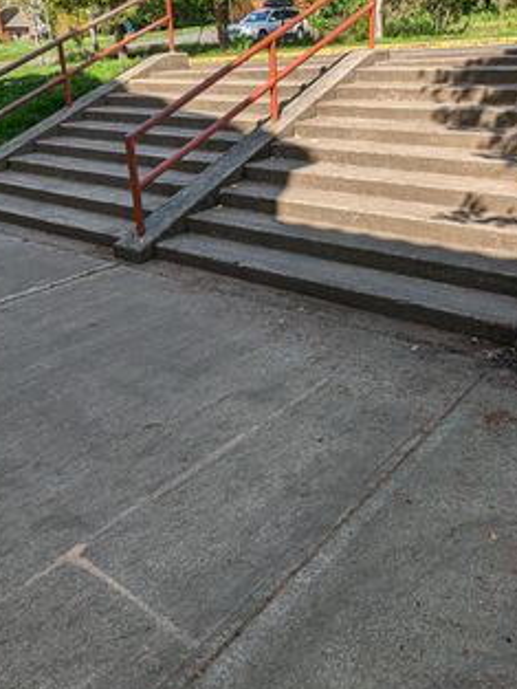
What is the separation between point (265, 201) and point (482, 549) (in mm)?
3803

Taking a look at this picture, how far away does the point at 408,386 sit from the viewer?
3.48 metres

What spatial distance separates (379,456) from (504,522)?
62cm

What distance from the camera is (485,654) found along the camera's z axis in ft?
6.64

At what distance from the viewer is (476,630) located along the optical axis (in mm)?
2106

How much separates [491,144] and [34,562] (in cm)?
462

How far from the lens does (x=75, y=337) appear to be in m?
4.34

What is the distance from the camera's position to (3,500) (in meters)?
2.89

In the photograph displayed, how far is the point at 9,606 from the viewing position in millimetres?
2361

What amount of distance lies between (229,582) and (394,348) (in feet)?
6.36

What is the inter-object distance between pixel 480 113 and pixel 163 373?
378 centimetres

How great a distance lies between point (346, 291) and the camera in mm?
4397

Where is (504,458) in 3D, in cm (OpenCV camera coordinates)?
(109, 50, 289)

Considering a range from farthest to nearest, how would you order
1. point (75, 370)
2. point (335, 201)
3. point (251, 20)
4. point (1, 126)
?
1. point (251, 20)
2. point (1, 126)
3. point (335, 201)
4. point (75, 370)

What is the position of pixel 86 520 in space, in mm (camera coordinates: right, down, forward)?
(-686, 705, 2740)

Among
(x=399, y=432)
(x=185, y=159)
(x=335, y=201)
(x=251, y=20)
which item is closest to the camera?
(x=399, y=432)

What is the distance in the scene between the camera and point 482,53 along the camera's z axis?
263 inches

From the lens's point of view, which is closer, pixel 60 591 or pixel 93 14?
pixel 60 591

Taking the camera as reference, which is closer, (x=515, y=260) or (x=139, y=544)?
(x=139, y=544)

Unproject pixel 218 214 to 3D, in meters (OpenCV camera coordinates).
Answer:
(-0.33, -1.13, 5.71)

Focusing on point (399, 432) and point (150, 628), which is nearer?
point (150, 628)

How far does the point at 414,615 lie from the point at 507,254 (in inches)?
113

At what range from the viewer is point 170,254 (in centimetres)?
546
